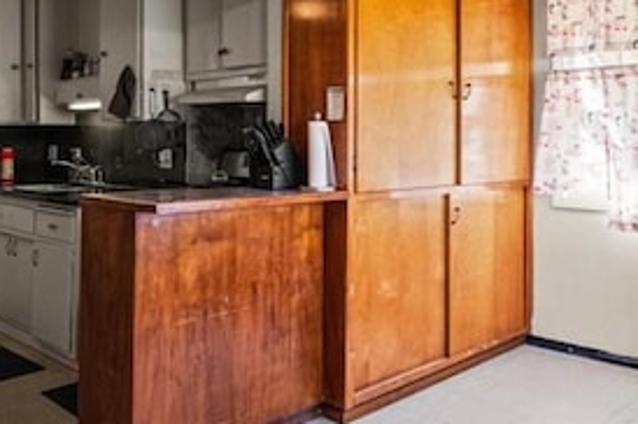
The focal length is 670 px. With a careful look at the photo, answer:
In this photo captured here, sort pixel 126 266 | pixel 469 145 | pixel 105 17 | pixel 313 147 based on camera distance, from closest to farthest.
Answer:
pixel 126 266, pixel 313 147, pixel 469 145, pixel 105 17

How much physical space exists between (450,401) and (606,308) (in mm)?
1152

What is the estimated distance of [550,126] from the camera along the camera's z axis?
3.74 m

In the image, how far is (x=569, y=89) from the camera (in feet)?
12.0

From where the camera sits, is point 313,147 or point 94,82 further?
point 94,82

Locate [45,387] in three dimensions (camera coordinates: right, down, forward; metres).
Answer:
(-1.32, 0.86, 3.53)

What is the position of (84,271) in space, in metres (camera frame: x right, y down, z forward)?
(-0.88, 0.22, 2.70)

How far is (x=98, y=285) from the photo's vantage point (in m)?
2.62

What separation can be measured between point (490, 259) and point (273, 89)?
60.7 inches

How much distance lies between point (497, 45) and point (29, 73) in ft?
11.0

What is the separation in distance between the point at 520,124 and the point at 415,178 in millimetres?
1024

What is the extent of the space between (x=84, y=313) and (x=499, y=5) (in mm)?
2638

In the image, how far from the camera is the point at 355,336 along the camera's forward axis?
3.00 metres

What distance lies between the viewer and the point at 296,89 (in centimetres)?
310

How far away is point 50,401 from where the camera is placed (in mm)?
3343

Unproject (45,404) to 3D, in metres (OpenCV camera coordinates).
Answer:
(-1.24, 0.88, 3.32)

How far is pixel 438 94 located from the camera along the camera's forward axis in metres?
3.31

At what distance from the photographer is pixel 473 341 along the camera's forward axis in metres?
3.65

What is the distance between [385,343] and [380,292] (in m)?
0.25

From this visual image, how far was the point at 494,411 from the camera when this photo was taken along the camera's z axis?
3.05m

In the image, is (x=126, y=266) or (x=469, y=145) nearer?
(x=126, y=266)

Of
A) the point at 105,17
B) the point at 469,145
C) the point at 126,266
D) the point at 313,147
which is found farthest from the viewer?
the point at 105,17
